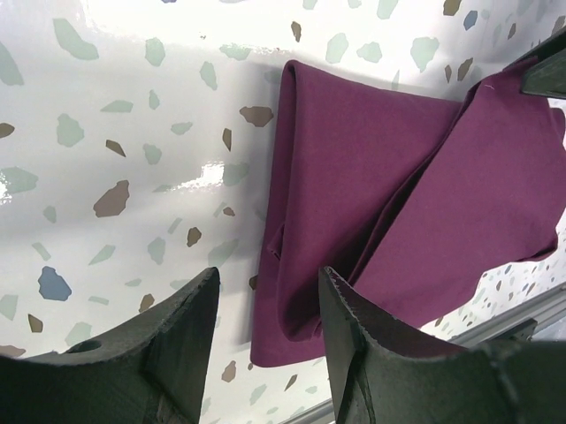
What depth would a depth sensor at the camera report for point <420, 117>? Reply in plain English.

Looking through the camera, point <420, 117> is about 219 millimetres away.

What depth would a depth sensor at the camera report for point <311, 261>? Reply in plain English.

Looking through the camera, point <311, 261> is about 199 millimetres away.

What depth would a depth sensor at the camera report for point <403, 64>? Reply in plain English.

Looking through the camera, point <403, 64> is about 238 millimetres away.

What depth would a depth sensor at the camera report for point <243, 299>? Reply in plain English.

Looking through the camera, point <243, 299> is about 242 millimetres away.

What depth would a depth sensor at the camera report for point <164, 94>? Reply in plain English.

Looking through the camera, point <164, 94> is about 167 millimetres away.

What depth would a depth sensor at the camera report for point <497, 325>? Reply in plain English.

Looking through the camera, point <497, 325> is about 535 millimetres away.

